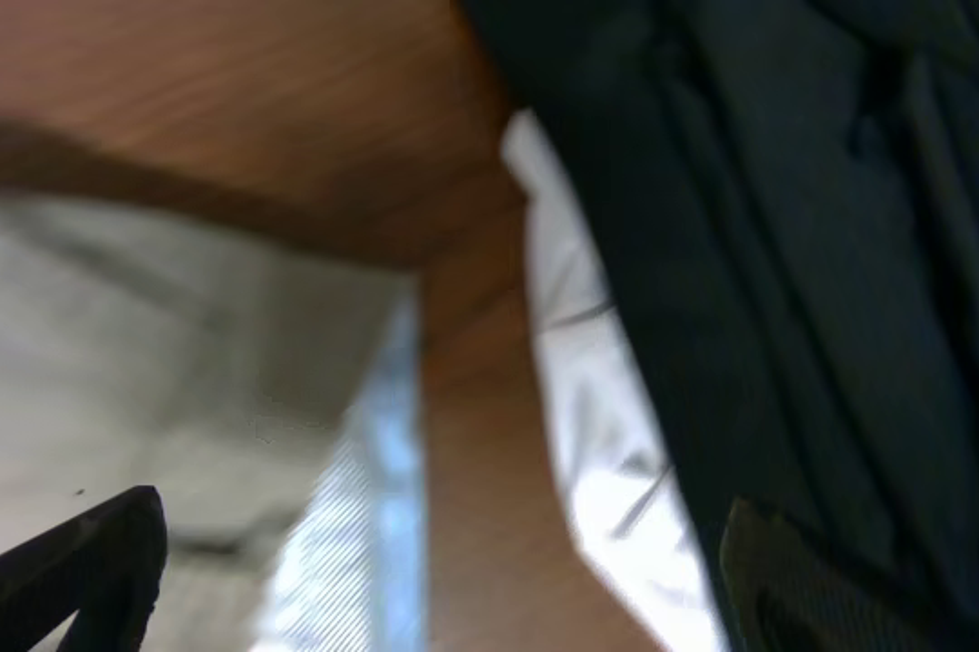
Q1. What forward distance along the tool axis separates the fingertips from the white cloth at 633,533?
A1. Roughly 70 mm ahead of the tips.

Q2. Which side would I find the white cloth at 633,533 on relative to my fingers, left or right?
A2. Right, as far as I can tell.

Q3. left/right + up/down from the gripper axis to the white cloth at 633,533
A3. The gripper should go 60 mm to the right and 66 mm down.

